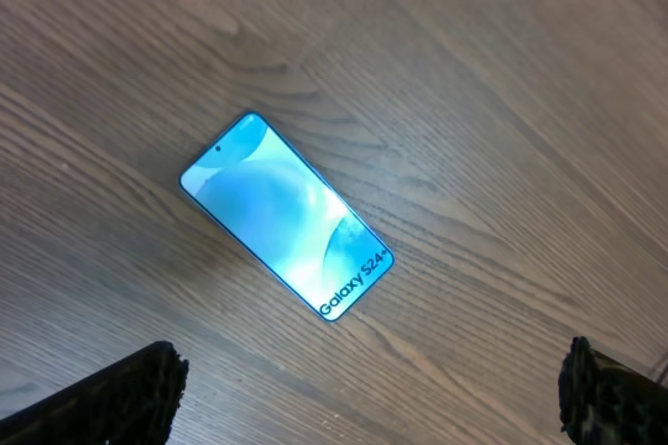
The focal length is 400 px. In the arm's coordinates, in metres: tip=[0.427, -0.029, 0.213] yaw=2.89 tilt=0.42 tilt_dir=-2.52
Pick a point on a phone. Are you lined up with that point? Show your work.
Phone: at (286, 231)
Going straight down, the gripper lands at: (296, 229)
Gap right in the picture ≈ -0.008 m
Gap up in the picture ≈ -0.001 m
Picture right, in the arm's axes = (cos(yaw), sin(yaw)) = (cos(2.89), sin(2.89)) = (-0.969, 0.249)
Picture up, in the arm's axes = (-sin(yaw), cos(yaw)) = (-0.249, -0.969)
Move = gap right × picture right + gap up × picture up = -0.008 × (-0.969, 0.249) + (-0.001) × (-0.249, -0.969) = (0.008, -0.001) m
Target = tip + move = (0.427, -0.029) + (0.008, -0.001) = (0.435, -0.030) m
Distance to move = √(0.008² + (-0.001)²) = 0.008 m
Lined up (within 0.02 m)? 0.008 < 0.02, so yes
